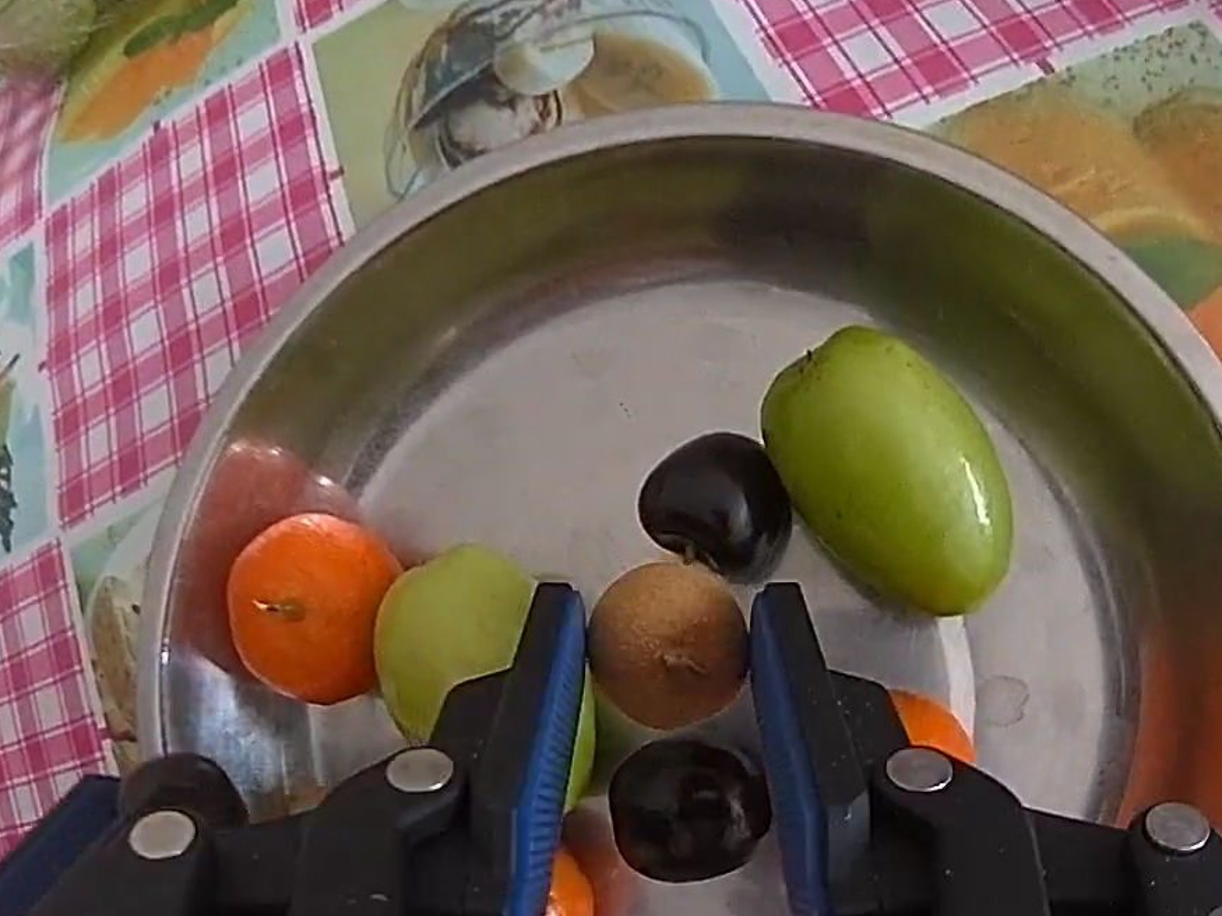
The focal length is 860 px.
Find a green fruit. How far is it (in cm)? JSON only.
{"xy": [893, 472], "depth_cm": 13.9}
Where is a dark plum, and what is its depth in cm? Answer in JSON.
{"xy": [714, 504], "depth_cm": 15.6}
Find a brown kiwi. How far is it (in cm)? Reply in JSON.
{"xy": [668, 636], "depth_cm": 11.9}
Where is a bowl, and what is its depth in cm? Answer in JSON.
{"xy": [598, 296], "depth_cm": 19.1}
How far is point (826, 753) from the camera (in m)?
0.080
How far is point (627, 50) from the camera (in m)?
0.218
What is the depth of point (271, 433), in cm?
17.8
